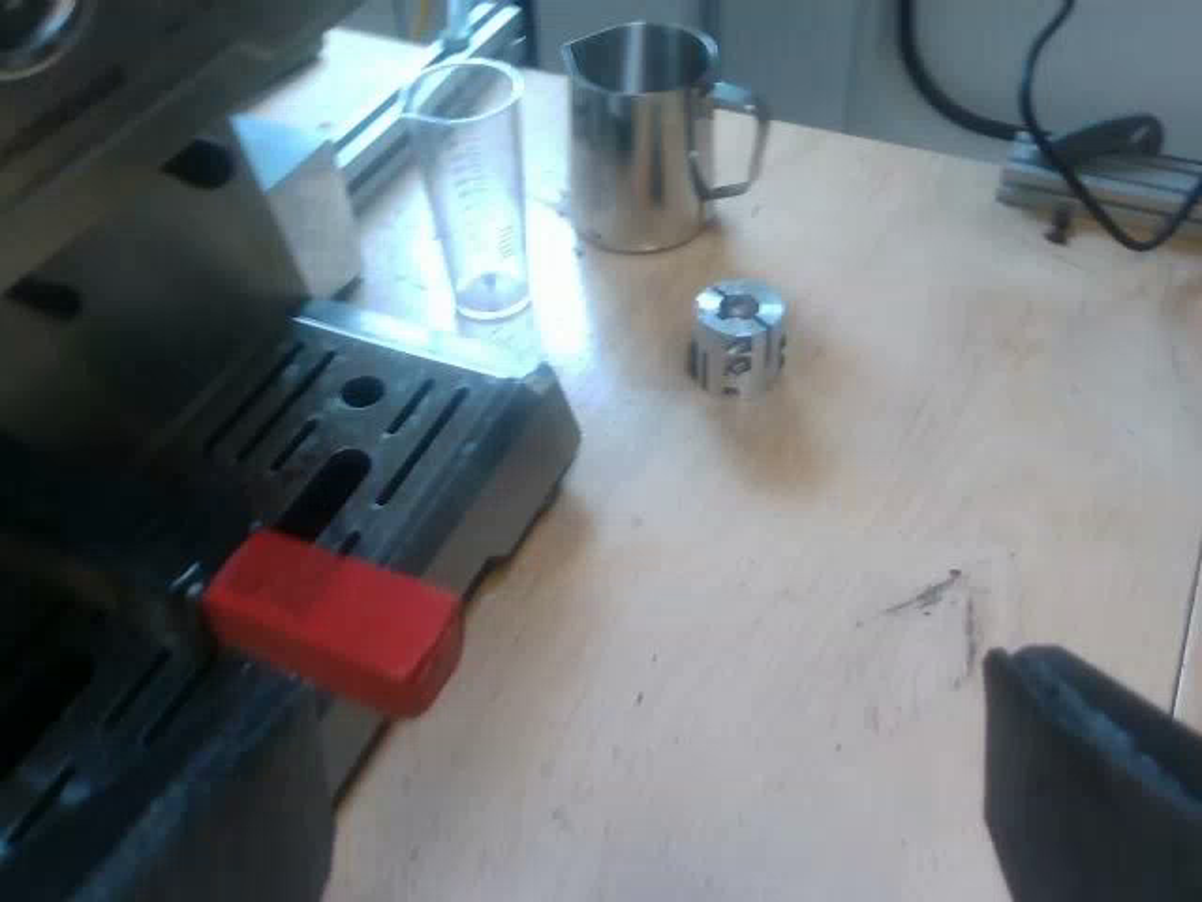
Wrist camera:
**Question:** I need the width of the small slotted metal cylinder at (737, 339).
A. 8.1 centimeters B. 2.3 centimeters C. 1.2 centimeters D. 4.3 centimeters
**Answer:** D

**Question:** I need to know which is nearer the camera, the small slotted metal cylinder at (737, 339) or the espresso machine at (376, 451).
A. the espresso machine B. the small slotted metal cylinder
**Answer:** A

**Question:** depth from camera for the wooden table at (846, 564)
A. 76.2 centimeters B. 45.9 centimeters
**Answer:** B

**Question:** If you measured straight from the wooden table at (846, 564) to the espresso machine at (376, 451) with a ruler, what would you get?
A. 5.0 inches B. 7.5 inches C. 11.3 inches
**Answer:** B

